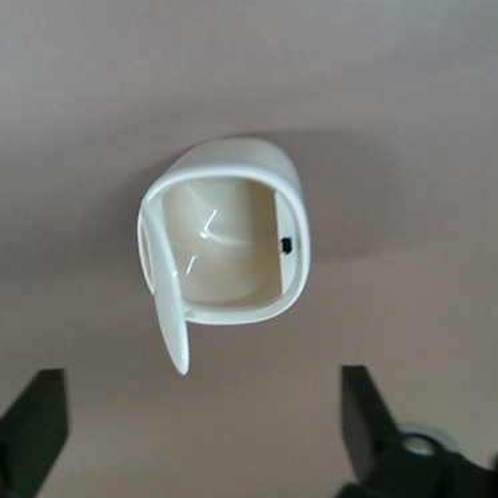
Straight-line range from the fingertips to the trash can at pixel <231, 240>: 345 mm.
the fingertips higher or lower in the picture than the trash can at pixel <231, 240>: Lower.
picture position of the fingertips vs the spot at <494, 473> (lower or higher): Higher.
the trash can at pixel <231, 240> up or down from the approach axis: Down.
